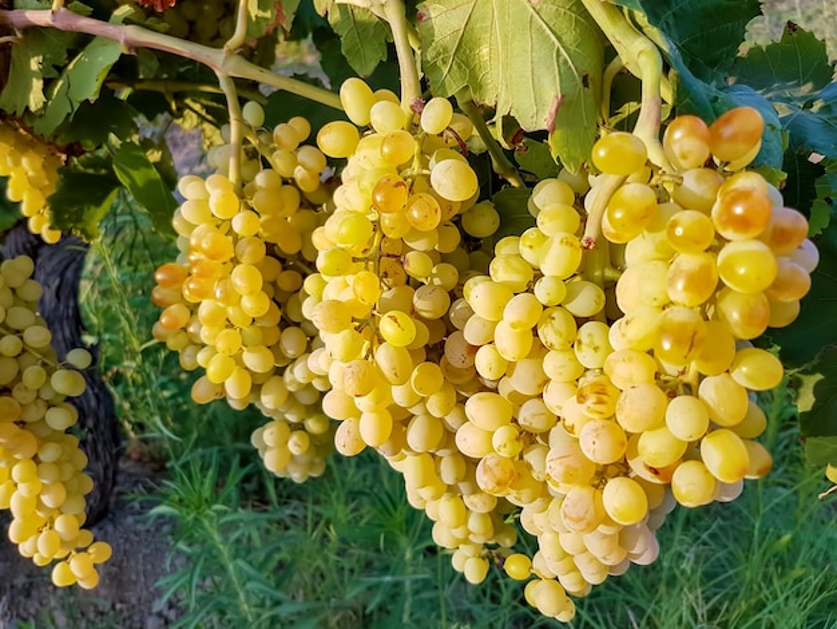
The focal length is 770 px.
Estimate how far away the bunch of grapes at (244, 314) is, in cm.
59.7
